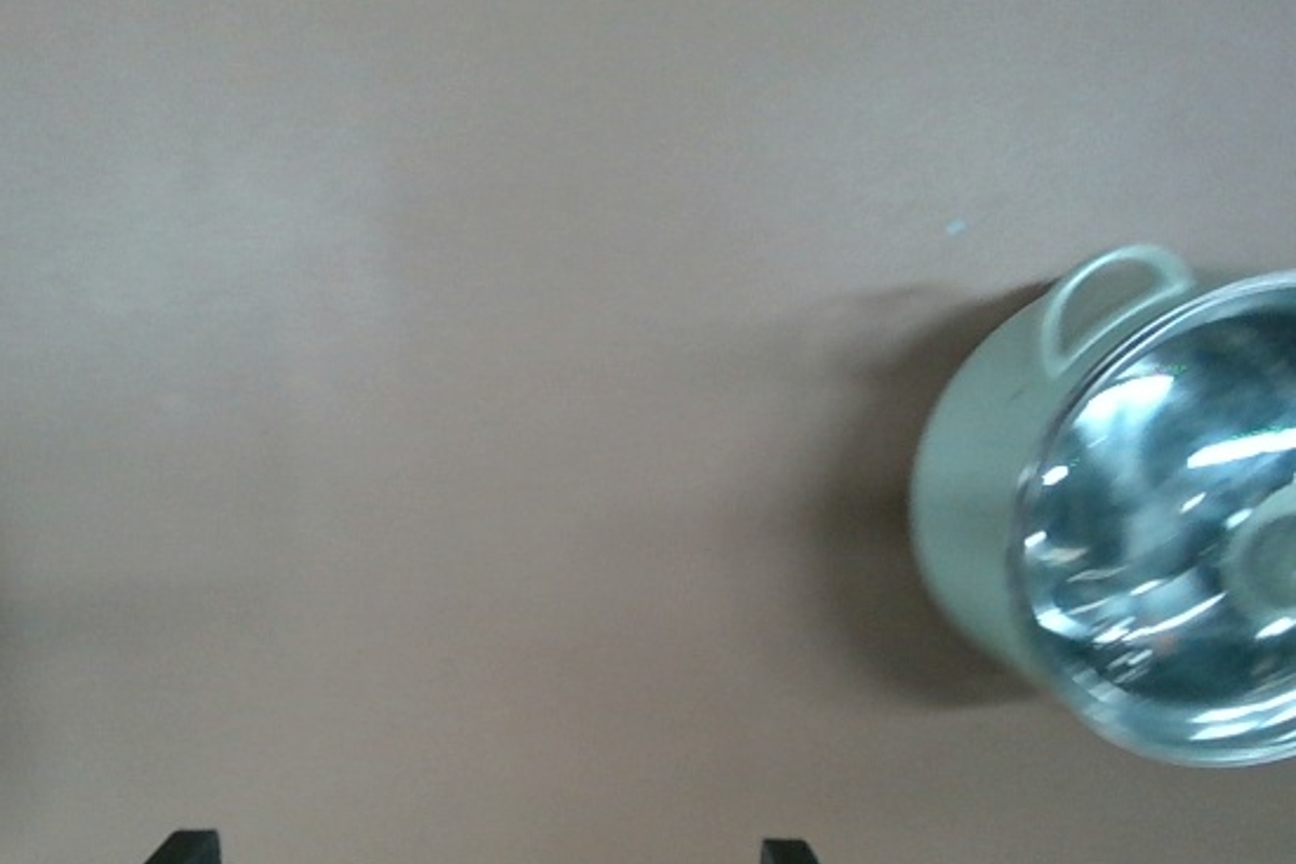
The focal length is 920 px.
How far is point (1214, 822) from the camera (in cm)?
64.6
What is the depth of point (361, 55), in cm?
49.8
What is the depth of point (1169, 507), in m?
0.531
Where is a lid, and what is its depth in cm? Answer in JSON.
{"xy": [1158, 514], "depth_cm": 53.2}
